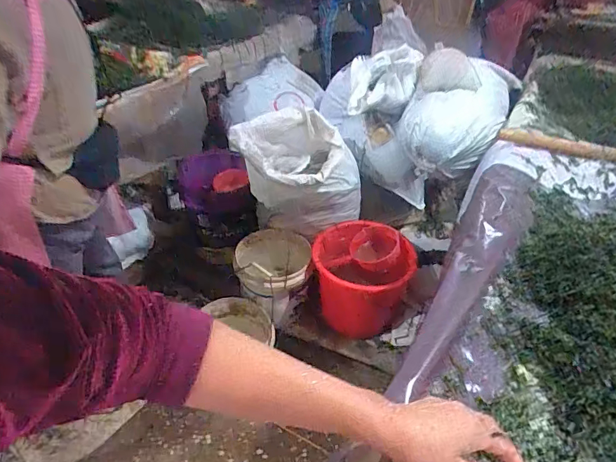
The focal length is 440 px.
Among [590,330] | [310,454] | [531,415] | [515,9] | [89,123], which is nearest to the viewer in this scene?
[531,415]

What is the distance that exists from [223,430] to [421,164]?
1132 millimetres

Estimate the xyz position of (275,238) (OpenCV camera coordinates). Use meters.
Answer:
(-0.122, 0.027, 1.621)

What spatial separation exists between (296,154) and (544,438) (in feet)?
3.91

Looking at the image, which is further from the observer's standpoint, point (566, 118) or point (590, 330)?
point (566, 118)

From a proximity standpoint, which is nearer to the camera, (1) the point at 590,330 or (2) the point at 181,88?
(1) the point at 590,330

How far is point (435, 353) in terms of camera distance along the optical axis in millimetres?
704

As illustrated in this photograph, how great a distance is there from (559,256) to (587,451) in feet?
1.29

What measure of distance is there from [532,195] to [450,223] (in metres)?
0.56

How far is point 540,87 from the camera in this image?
172.3cm

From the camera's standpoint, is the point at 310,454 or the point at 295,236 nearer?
the point at 310,454

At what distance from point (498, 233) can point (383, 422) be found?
2.377 ft

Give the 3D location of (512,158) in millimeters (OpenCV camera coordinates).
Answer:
(570, -202, 1213)

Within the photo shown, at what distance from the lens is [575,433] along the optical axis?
0.63m

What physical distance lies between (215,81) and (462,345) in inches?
60.50

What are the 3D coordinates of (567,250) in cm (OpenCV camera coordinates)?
(52.3, 4.0, 87.9)

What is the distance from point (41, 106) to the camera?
86.0cm

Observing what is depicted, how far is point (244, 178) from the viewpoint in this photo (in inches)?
63.44

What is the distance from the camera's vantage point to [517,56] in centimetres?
245.8

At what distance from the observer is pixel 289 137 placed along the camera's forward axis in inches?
60.16

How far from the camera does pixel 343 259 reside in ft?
5.10

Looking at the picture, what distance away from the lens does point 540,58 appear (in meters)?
2.23

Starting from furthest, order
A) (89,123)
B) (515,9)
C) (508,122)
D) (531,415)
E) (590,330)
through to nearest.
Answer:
(515,9) > (508,122) > (89,123) > (590,330) > (531,415)
